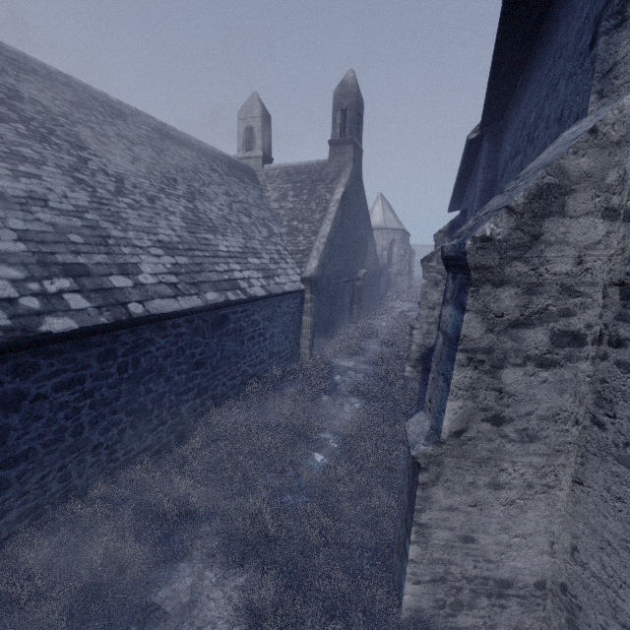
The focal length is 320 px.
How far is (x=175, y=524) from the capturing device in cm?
411

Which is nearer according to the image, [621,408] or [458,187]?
[621,408]

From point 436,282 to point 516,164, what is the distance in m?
3.81

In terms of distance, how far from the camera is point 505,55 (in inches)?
202

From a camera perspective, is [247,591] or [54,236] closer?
[247,591]

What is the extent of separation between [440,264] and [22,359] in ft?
29.1

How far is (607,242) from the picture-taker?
8.05 feet

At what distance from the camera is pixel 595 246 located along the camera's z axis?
246 centimetres

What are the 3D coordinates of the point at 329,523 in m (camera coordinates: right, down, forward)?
(0.19, 2.81, 4.25)

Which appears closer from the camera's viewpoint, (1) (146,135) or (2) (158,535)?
(2) (158,535)

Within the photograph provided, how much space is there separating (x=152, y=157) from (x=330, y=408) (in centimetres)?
918

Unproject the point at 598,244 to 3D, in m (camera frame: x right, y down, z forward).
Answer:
(2.22, -0.55, 2.46)

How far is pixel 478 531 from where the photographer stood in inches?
116

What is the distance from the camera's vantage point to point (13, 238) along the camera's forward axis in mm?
4457

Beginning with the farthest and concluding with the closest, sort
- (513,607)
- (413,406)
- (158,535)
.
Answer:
1. (413,406)
2. (158,535)
3. (513,607)

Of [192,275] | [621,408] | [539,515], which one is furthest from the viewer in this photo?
[192,275]

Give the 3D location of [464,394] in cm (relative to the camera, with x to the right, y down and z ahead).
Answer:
(130, 69, 274)

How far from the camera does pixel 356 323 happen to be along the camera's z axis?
18.2 m

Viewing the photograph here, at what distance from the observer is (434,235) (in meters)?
12.7

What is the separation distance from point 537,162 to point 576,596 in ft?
12.9

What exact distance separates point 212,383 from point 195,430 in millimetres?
1042

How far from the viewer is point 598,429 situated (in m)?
2.68

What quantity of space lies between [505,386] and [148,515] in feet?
16.6
